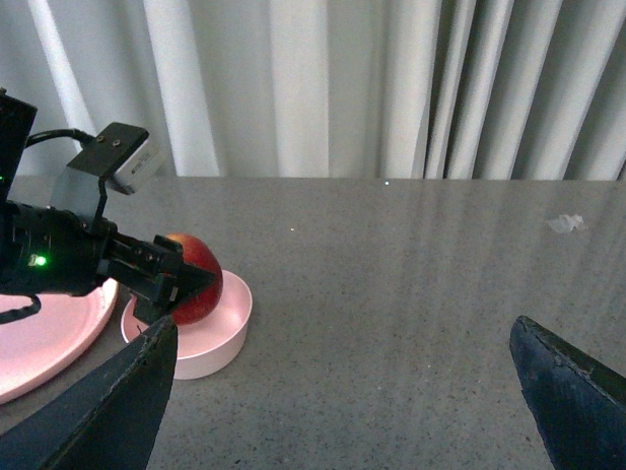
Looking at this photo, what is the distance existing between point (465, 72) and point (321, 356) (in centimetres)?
47.0

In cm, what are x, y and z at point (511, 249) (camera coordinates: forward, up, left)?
(53.2, -1.9, -26.2)

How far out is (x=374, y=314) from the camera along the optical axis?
1.403 ft

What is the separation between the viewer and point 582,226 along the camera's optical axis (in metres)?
0.58

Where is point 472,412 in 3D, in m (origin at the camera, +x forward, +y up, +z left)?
(0.331, -0.147, -0.132)

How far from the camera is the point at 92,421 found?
0.07 m

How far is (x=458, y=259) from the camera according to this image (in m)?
0.51

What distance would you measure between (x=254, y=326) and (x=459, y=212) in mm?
374

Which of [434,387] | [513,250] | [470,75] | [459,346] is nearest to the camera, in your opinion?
[434,387]

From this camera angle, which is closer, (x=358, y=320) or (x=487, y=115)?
(x=358, y=320)

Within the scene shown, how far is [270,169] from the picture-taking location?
736 millimetres

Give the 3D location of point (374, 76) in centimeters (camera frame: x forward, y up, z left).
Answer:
(63.3, 24.8, -9.7)

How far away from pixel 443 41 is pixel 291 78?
8.90 inches

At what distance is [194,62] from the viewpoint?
61.8 centimetres

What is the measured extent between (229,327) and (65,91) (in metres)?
0.51

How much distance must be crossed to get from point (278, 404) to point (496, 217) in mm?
438

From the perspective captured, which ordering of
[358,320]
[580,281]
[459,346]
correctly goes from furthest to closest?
[580,281] > [358,320] > [459,346]

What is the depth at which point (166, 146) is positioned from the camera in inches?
28.92

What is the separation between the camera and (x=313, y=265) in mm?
501

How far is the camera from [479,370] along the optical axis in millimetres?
368

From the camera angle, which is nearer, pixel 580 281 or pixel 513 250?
pixel 580 281

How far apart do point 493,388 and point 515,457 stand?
2.41 inches

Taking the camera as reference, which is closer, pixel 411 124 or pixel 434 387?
pixel 434 387
